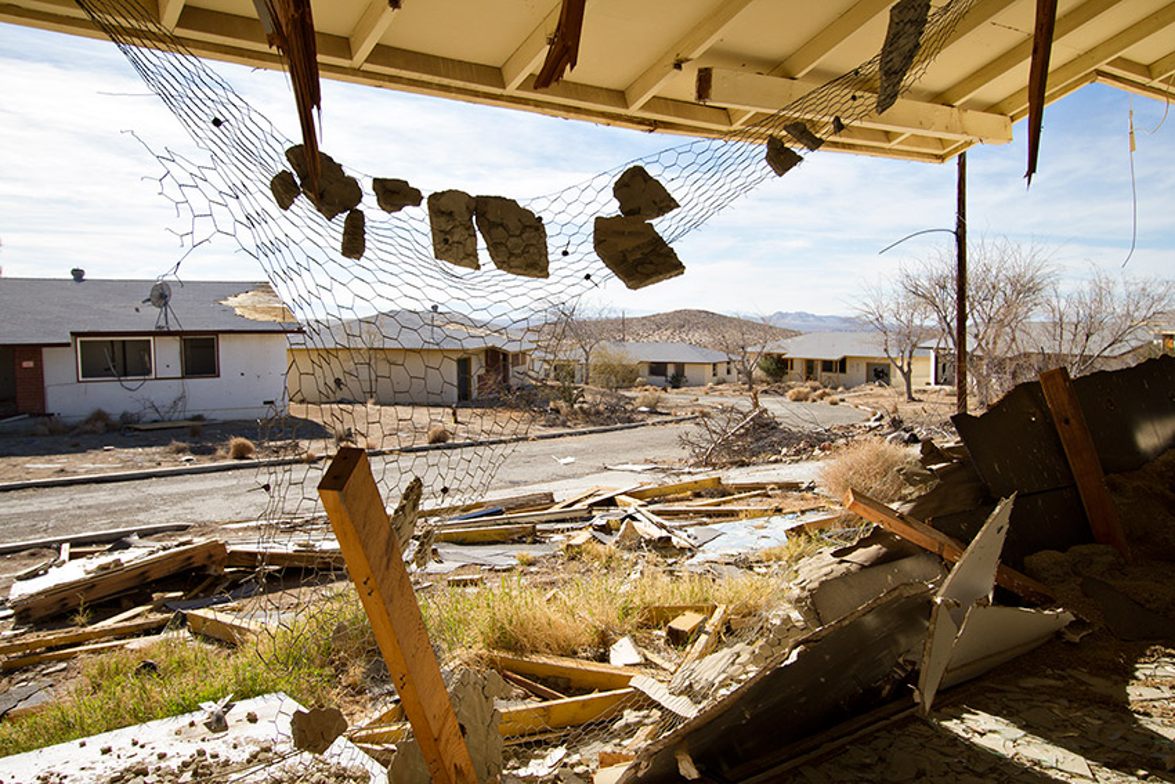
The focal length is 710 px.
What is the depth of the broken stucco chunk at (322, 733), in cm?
254.3
